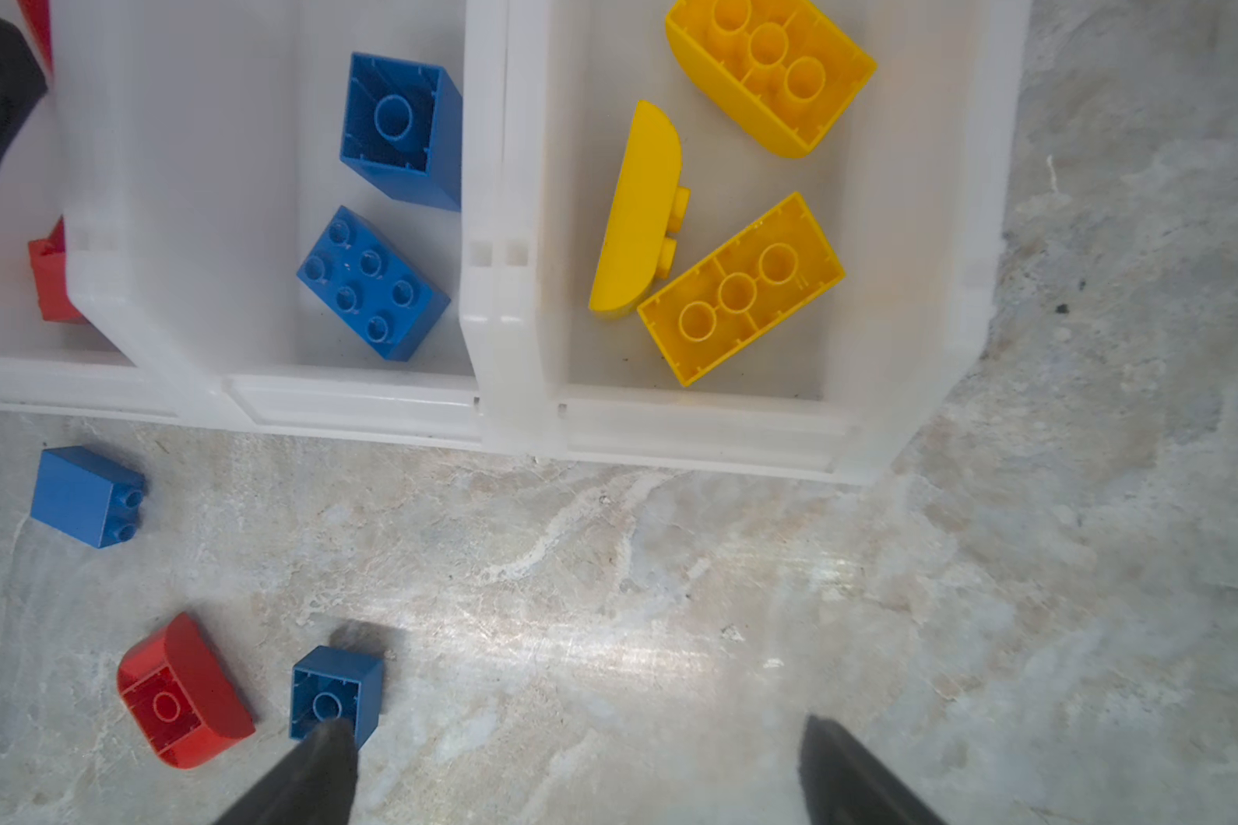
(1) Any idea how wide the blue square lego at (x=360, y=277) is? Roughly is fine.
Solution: 31 mm
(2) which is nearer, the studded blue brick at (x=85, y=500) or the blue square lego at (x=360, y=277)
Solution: the blue square lego
